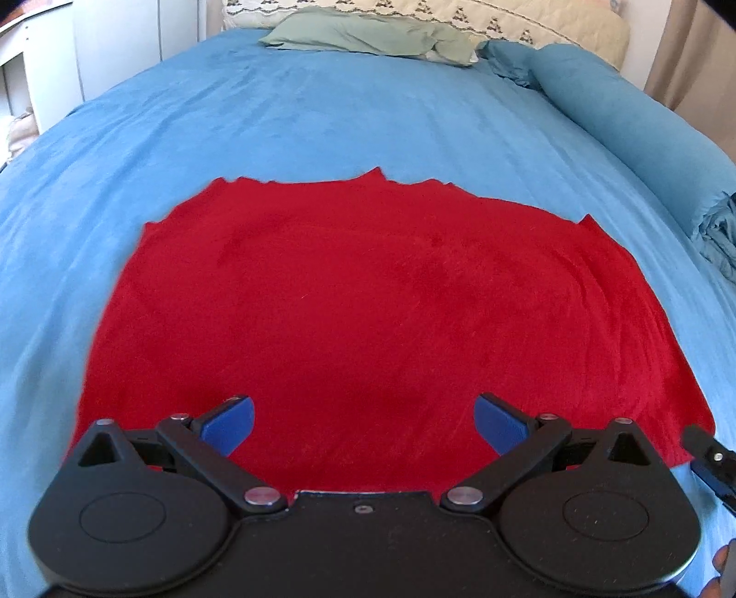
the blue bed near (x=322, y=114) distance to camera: 44.1cm
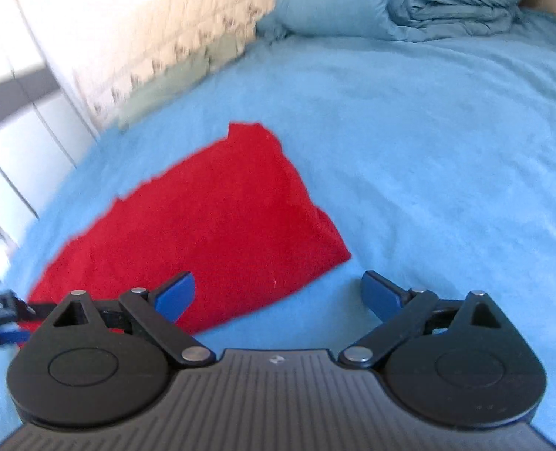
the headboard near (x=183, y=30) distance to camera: 119.8cm
